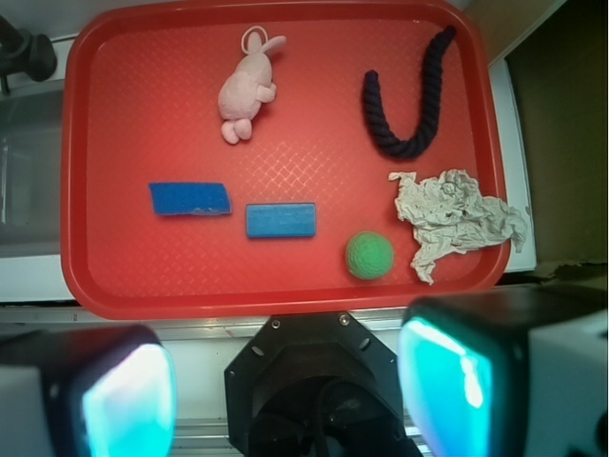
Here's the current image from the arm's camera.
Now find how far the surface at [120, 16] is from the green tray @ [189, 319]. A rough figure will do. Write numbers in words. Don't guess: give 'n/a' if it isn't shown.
n/a
Give the pixel coordinates of a red tray. Don't guess: give 'n/a' if it isn't shown.
[123, 287]
